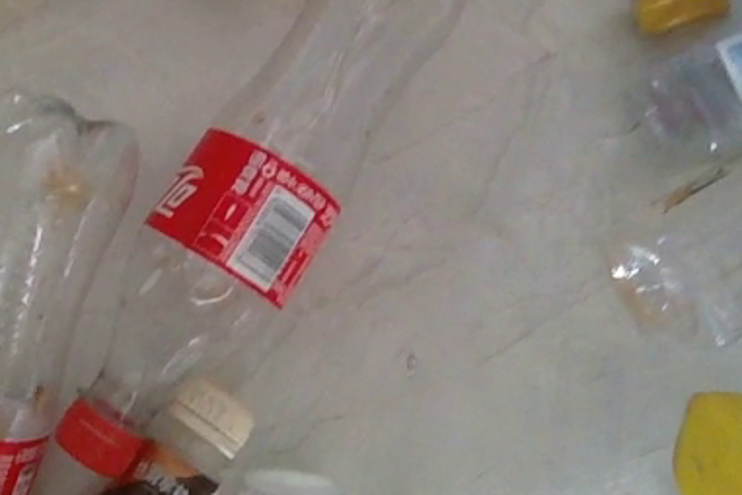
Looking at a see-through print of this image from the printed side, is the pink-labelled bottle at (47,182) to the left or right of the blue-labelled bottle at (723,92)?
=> left
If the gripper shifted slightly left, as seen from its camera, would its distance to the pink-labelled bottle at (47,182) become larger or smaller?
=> smaller
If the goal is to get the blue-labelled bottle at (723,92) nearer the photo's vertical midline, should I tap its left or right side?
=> right
